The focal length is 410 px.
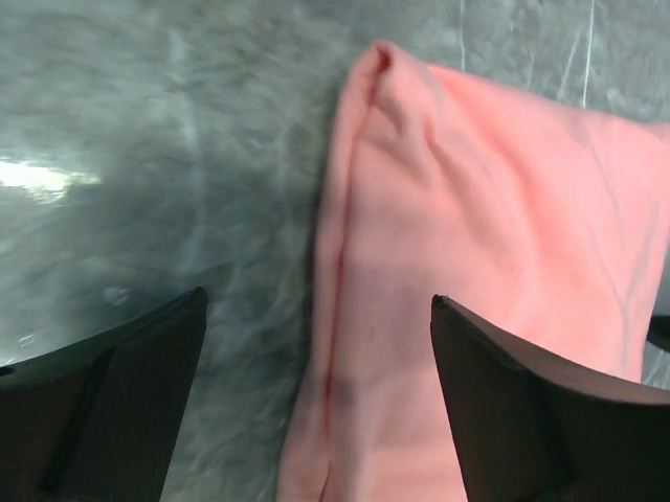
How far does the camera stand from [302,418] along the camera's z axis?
0.172m

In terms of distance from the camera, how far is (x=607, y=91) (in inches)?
9.81

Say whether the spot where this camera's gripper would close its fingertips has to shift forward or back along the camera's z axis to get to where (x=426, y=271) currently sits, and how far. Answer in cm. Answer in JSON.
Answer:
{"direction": "forward", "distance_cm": 2.9}

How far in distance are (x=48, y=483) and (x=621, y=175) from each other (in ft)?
0.943

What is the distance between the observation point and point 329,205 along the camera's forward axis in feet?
0.538

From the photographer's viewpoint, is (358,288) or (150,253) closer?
(150,253)

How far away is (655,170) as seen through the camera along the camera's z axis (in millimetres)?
250

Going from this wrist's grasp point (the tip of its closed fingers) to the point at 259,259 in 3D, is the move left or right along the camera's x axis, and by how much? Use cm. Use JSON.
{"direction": "left", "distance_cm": 2.4}

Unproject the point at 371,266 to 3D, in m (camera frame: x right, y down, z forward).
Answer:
(0.015, 0.005, 0.167)

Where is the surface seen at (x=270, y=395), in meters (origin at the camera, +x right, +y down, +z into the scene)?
(-0.026, 0.060, 0.171)

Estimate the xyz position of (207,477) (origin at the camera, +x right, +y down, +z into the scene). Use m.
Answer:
(-0.050, 0.090, 0.163)

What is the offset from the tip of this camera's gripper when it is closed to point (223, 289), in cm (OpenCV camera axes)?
(-3.6, -0.4, 0.8)

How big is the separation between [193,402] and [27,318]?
2.49 inches

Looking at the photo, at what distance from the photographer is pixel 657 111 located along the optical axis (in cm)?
27.6

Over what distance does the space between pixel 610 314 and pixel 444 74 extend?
6.66 inches

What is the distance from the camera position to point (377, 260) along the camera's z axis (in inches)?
6.60

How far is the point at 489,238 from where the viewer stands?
0.190 metres

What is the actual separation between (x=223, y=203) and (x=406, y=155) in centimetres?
7.5

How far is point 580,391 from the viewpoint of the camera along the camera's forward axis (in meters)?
0.065

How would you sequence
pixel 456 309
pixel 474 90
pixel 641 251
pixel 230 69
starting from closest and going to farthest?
pixel 456 309 < pixel 230 69 < pixel 474 90 < pixel 641 251

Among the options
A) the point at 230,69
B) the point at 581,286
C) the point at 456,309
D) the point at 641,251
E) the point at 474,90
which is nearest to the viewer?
the point at 456,309

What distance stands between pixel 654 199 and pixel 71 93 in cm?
30.9

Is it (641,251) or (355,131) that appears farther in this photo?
(641,251)

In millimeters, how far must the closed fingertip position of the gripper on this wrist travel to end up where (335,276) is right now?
20

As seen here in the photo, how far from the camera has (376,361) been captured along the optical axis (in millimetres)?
169

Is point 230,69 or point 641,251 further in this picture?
point 641,251

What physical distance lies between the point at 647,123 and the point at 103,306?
1.002 ft
